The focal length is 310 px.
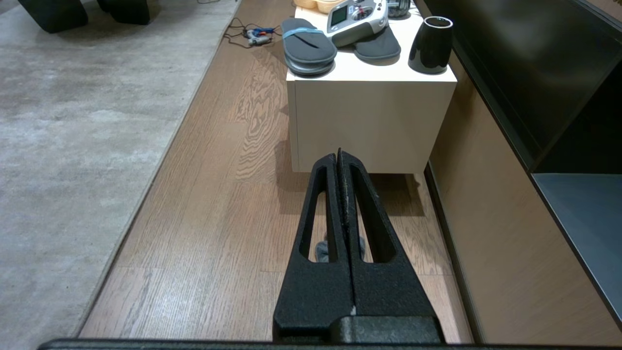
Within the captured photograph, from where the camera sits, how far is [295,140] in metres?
0.803

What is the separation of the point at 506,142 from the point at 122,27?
6.705 ft

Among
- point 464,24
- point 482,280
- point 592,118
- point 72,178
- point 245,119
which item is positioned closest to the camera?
point 592,118

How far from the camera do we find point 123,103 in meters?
1.301

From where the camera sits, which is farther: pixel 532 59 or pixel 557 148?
pixel 532 59

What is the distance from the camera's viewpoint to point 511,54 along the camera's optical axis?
1.991ft

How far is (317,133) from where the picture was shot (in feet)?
2.587

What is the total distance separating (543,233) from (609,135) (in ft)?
0.565

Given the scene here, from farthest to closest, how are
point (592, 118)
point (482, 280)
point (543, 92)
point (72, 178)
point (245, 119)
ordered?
point (245, 119) > point (72, 178) > point (482, 280) > point (543, 92) > point (592, 118)

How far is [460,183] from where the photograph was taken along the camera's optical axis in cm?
77.9

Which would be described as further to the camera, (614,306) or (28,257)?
(28,257)

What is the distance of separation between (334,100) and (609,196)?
518mm

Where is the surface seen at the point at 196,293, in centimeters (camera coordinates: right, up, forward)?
(-27.4, -29.8, 75.9)

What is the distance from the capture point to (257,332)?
0.699m

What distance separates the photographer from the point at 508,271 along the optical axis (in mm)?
574

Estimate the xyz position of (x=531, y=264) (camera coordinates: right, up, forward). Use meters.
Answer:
(0.370, -0.155, 0.507)

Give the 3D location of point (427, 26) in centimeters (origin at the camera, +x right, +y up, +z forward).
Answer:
(25.6, 31.0, 66.6)

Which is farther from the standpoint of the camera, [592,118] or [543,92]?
[543,92]

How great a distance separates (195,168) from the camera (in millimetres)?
1048

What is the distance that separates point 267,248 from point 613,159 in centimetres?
73.0

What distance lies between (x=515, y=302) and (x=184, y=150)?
1033 millimetres

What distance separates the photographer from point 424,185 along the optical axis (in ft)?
3.283

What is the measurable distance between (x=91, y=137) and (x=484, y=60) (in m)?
1.291
